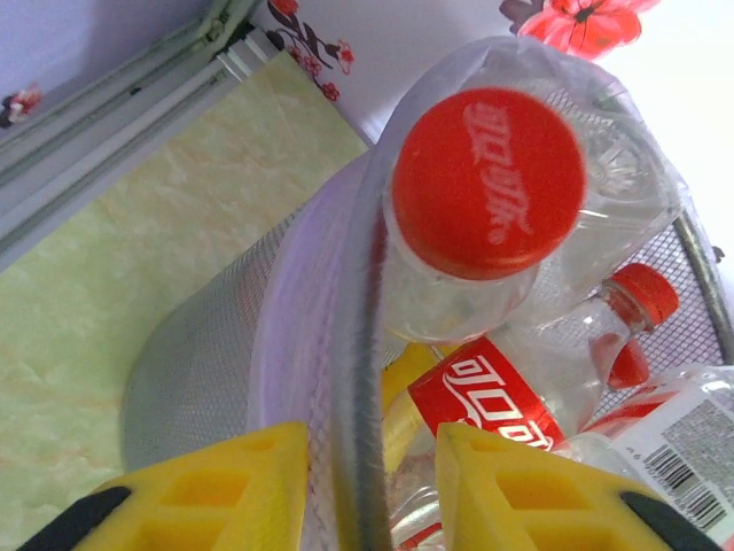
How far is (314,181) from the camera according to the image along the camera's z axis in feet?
1.45

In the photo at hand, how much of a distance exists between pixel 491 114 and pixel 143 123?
0.36 meters

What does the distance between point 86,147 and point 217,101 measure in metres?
0.12

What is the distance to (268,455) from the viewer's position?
7.5 cm

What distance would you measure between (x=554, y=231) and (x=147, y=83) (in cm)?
41.2

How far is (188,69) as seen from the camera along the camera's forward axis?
16.11 inches

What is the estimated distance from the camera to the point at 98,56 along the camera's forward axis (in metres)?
0.34

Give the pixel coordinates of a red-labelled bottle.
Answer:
[482, 396]

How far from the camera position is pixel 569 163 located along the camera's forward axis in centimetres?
7.1

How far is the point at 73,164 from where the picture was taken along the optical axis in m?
0.32

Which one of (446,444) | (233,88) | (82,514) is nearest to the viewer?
(82,514)

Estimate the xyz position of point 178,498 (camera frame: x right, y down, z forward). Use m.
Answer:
(-0.029, 0.034, 0.068)

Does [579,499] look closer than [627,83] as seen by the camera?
Yes

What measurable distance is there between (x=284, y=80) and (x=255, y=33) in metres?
0.06

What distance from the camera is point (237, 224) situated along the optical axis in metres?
0.38

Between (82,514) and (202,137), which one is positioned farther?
(202,137)

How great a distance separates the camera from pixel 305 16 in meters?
0.43

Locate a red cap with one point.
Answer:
(487, 185)

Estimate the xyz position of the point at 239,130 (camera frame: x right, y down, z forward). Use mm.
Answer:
(-114, -129, 401)
